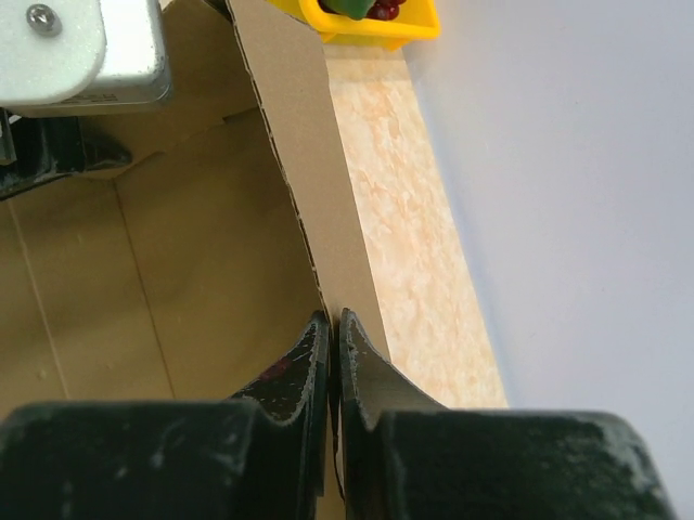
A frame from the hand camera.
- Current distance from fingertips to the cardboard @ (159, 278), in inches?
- roughly 6.4 inches
